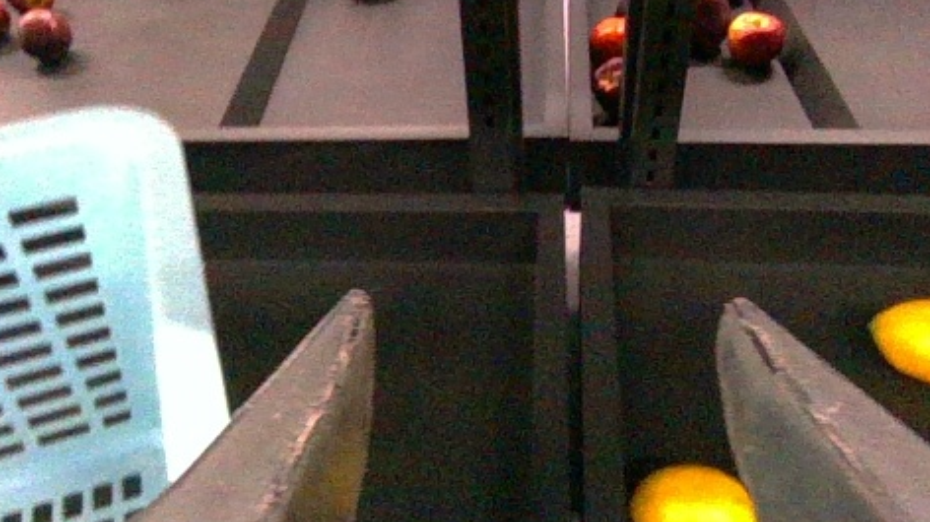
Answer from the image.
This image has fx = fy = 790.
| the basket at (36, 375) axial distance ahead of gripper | 18.8 cm |
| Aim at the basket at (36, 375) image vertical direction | Down |
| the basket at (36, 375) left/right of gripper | Left |
